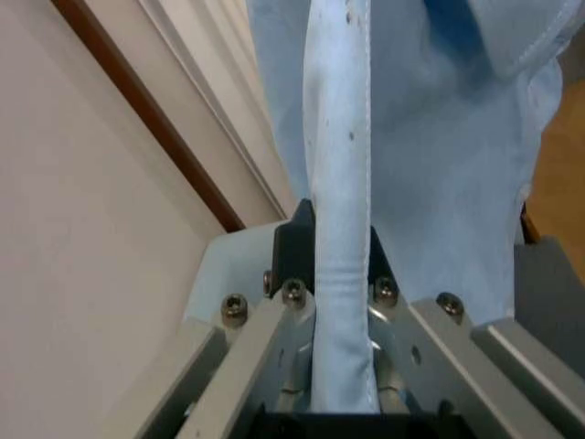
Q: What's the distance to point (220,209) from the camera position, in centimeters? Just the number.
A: 77.0
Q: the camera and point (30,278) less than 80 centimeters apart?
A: Yep.
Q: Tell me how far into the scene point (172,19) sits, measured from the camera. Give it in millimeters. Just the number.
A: 841
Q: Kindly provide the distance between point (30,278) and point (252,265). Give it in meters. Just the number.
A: 0.412
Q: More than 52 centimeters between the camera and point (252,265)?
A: Yep.
